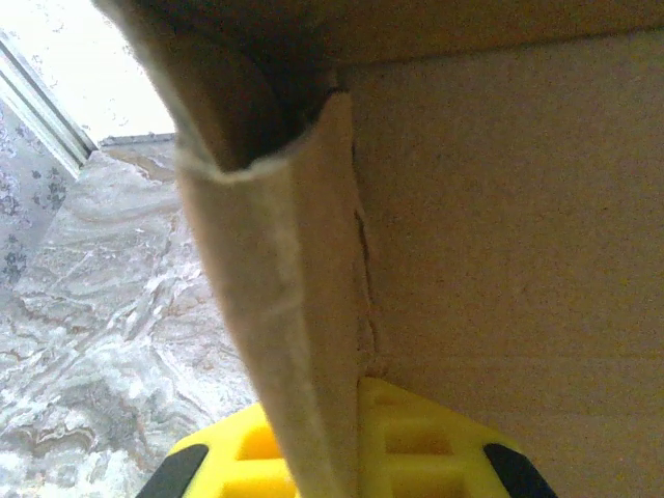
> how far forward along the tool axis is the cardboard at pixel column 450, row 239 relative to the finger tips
1.1 centimetres
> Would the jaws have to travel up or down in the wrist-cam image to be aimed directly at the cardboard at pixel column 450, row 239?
up
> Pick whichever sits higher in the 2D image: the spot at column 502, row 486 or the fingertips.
the fingertips
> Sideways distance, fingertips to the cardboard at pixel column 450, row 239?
right 2.3 centimetres
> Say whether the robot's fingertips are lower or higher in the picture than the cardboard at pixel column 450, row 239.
lower
